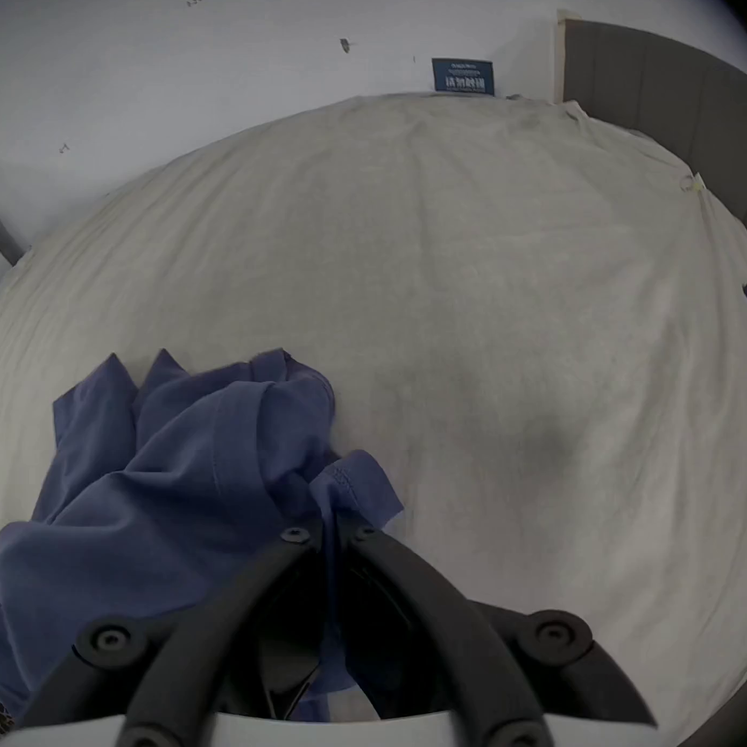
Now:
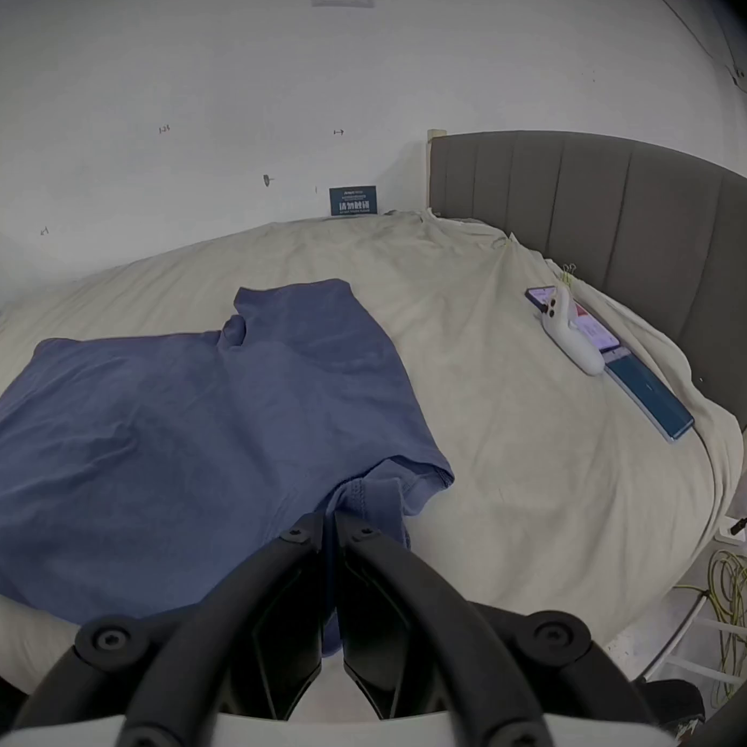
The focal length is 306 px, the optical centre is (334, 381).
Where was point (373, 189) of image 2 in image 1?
[488, 66]
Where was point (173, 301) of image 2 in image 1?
[226, 209]
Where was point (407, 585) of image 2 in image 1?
on the gripper
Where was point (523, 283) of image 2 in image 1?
[736, 269]
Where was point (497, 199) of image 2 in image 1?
[676, 122]
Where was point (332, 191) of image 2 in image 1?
[436, 62]
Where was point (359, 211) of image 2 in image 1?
[472, 90]
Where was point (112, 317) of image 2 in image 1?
[135, 244]
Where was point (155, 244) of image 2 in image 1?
[202, 133]
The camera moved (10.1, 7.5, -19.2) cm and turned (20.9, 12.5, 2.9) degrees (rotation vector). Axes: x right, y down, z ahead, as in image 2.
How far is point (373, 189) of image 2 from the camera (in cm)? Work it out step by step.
Same point in image 1: (488, 66)
Lens distortion: too large to triangulate
Estimated depth ≈ 100.7 cm
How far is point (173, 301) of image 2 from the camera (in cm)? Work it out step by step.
Same point in image 1: (226, 209)
Lens distortion: too large to triangulate
Estimated depth ≈ 50.0 cm
